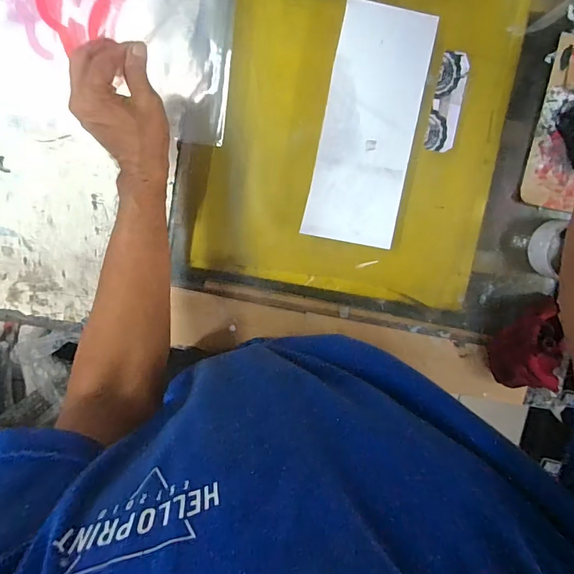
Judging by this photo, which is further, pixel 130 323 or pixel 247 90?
pixel 247 90

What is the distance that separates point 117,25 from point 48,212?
0.245m

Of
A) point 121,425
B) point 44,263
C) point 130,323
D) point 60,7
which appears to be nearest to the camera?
point 121,425

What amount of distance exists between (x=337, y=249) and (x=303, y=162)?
0.133 metres

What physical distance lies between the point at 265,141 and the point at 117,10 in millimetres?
230

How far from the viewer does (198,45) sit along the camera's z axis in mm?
480

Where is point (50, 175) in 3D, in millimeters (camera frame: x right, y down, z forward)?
(-296, -143, 515)

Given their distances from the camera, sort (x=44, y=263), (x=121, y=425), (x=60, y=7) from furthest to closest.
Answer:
(x=44, y=263)
(x=60, y=7)
(x=121, y=425)

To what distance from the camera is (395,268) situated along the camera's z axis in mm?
587

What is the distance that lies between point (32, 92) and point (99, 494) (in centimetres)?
47.4

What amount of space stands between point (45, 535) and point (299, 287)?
1.259 ft

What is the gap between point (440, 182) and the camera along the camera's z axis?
0.549m

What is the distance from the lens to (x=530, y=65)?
486 millimetres

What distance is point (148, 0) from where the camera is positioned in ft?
1.516

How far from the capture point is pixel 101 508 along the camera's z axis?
225mm

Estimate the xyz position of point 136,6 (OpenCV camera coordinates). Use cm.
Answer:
(-17.9, -33.7, 46.3)

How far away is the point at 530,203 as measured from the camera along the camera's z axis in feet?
1.662

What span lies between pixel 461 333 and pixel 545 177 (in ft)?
0.770

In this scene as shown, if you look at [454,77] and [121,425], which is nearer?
[121,425]

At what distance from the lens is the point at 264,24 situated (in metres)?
0.507

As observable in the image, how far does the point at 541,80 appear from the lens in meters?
0.477

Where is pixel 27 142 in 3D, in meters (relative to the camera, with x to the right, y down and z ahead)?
(-0.320, -0.181, 0.505)

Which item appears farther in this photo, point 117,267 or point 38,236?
point 38,236
